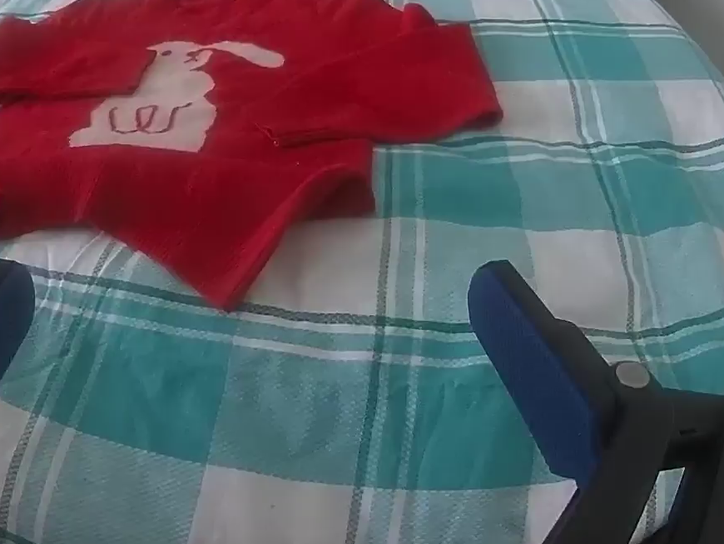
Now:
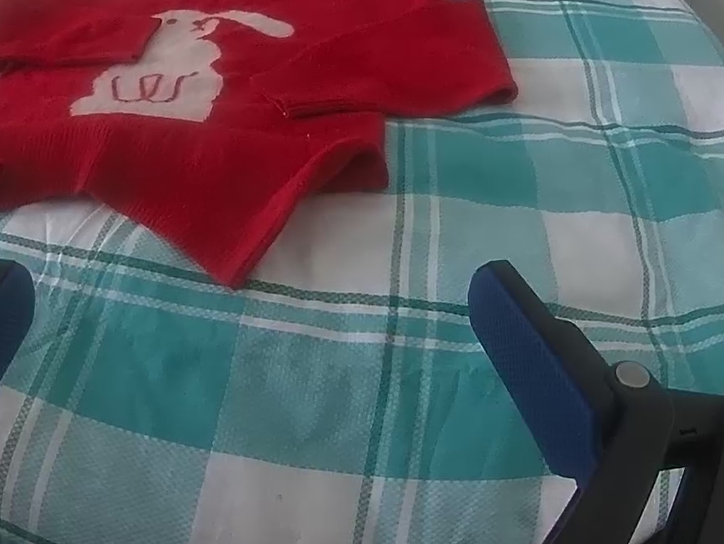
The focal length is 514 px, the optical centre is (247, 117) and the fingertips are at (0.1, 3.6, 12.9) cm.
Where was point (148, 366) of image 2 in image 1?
[145, 384]
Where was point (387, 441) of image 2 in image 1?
[376, 453]
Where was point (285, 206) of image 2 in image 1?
[276, 231]
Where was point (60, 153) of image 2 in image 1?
[59, 183]
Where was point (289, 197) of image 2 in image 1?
[279, 223]
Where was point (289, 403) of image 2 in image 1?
[280, 417]
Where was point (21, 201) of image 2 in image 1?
[22, 229]
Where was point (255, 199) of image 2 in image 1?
[247, 225]
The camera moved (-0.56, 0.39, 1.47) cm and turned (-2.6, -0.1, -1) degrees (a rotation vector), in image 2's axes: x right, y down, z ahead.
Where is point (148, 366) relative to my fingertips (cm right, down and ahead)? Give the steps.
Match in image 1: (145, 384)
Lens distortion: too large to triangulate
Depth: about 24.3 cm
Right of the camera: about -5.2 cm
Down from the camera: about 13.0 cm
Offset = (right, down, depth) - fingertips = (-5.2, 13.0, 24.3) - (0.1, 3.6, 12.9) = (-5.3, 9.4, 11.4) cm
Between the fingers? no
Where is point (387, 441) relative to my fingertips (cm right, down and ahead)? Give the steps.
Match in image 1: (376, 453)
Lens distortion: too large to triangulate
Depth: about 20.6 cm
Right of the camera: about 6.8 cm
Down from the camera: about 15.7 cm
Offset = (right, down, depth) - fingertips = (6.8, 15.7, 20.6) - (0.1, 3.6, 12.9) = (6.7, 12.1, 7.7) cm
Between the fingers? no
